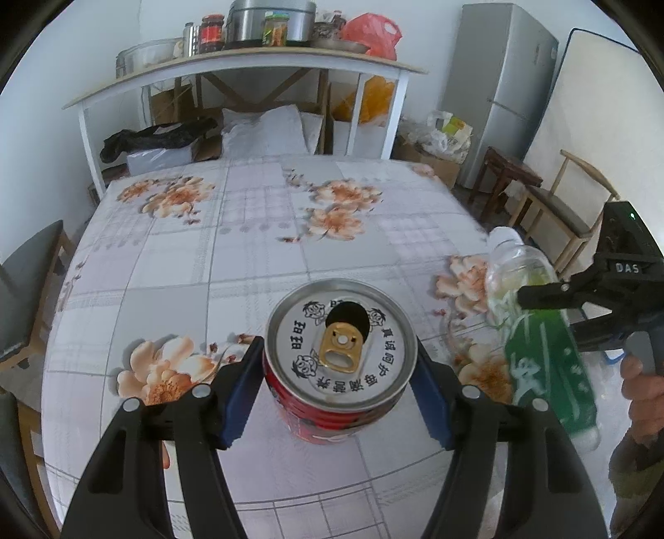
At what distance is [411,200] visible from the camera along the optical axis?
0.391 meters

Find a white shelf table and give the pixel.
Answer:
(249, 60)

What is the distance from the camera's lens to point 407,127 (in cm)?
142.2

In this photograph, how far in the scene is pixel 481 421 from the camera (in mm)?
60

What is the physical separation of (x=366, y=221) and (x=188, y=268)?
0.749 ft

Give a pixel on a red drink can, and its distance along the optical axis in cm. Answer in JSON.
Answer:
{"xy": [338, 365], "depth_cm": 9.3}

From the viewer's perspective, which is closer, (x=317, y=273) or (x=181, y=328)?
(x=181, y=328)

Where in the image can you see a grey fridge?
(498, 83)

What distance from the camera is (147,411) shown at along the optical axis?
0.064m

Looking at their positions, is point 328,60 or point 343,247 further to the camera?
point 328,60

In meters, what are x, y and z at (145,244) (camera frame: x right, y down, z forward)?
(-0.232, -0.043, 0.256)

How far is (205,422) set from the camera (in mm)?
65

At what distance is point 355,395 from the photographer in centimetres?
8.7

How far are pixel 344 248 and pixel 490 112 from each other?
5.695 feet

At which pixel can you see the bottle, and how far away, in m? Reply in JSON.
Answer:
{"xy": [540, 344], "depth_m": 0.131}

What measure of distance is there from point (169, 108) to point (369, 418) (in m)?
1.664

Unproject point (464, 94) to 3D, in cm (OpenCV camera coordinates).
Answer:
(100.0, -139.2, 135.8)

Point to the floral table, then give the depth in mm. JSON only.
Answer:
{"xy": [233, 257], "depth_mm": 260}

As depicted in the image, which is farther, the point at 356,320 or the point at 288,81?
the point at 288,81

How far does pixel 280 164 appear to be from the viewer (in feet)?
1.426

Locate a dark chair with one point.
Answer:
(29, 299)

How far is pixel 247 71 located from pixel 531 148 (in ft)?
6.697

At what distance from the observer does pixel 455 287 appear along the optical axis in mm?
266
